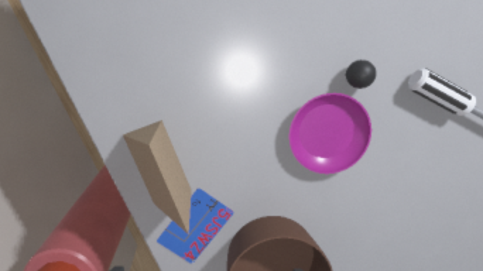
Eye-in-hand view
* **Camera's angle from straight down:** 16 deg
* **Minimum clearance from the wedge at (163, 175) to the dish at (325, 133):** 0.123 m
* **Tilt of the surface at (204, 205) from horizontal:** 0 deg
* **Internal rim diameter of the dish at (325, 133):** 0.088 m
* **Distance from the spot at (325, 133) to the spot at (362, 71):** 0.081 m
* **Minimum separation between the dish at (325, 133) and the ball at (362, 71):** 0.010 m
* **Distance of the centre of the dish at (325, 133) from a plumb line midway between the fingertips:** 0.140 m
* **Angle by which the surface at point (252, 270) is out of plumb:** 90 deg
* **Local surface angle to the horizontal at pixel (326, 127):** 0 deg
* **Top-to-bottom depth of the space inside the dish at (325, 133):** 0.013 m
